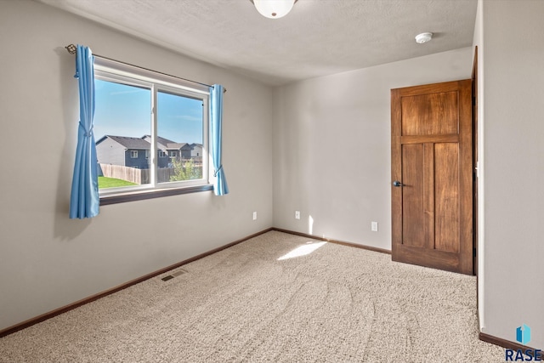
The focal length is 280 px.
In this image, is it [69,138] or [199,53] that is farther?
[199,53]

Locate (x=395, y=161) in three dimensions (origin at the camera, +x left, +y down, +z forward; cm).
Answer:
(-149, -24, 335)

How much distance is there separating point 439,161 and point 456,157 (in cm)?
16

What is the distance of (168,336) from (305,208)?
2.85 metres

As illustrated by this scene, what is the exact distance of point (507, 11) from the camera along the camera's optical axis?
1.76 metres

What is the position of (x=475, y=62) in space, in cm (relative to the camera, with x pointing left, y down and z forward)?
(-177, -103, 242)

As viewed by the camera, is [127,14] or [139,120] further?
[139,120]

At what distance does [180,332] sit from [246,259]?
150 centimetres

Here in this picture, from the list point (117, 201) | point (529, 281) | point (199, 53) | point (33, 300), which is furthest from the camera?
point (199, 53)

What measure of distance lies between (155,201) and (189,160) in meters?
0.73

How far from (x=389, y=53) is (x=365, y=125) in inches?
36.0

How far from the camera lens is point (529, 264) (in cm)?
176

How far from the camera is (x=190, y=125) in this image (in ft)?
11.6

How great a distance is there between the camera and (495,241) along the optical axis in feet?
6.05

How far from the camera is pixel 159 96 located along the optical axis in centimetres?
314

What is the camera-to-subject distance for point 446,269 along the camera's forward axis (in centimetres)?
308

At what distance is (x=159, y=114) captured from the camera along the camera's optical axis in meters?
3.16

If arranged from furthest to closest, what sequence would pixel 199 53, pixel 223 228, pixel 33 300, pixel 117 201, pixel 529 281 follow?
pixel 223 228 → pixel 199 53 → pixel 117 201 → pixel 33 300 → pixel 529 281

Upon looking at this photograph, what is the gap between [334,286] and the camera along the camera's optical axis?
276cm

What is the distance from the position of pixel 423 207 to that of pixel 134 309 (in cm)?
313

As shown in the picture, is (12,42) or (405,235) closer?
(12,42)

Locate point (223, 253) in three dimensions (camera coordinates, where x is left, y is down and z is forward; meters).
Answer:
(0.65, 0.96, 3.71)

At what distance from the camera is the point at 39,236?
2205 mm
